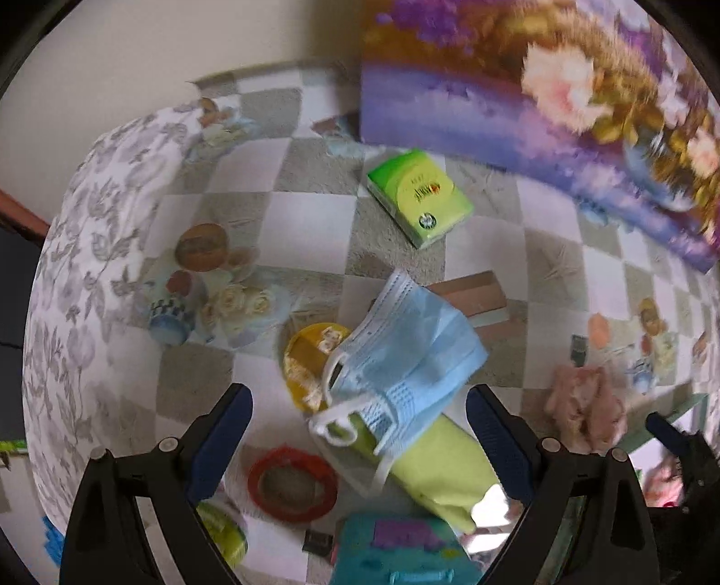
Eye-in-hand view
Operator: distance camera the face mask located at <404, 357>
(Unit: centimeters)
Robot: 13.2 cm
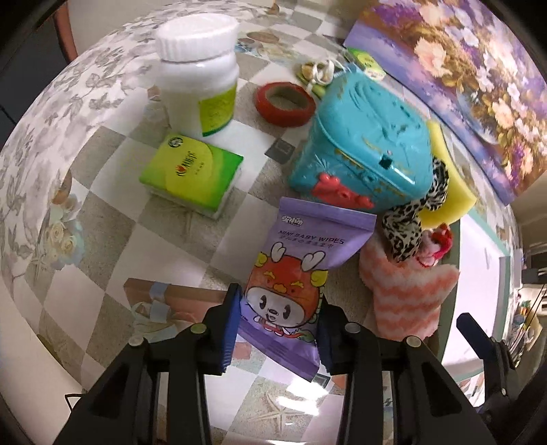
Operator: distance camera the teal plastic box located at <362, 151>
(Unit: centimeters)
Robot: 8.9 cm
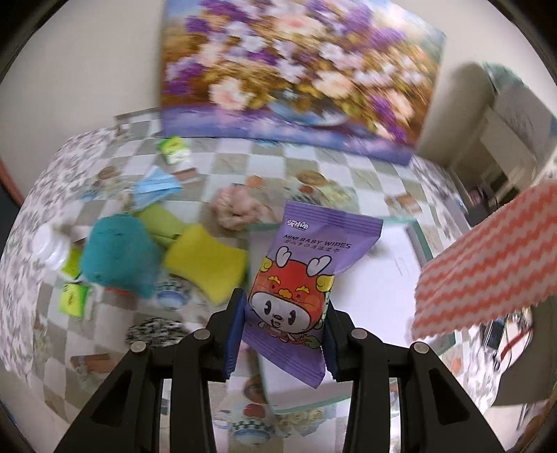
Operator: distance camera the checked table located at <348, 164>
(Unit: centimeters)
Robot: 40.7 cm
